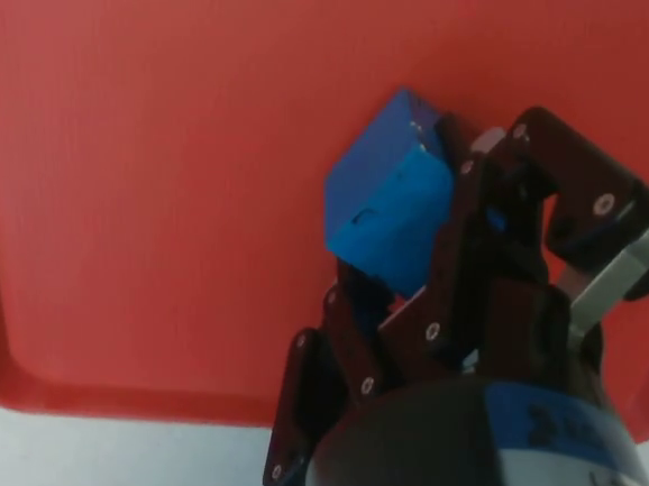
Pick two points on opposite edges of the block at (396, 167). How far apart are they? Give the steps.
Actual span ≈ 6.8 cm
Opposite edges: (362, 271), (419, 97)
Apparent span = sqrt((419 - 362)^2 + (271 - 97)^2) = 183 px
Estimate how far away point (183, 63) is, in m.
0.26
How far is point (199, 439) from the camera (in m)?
0.38
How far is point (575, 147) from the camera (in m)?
0.17
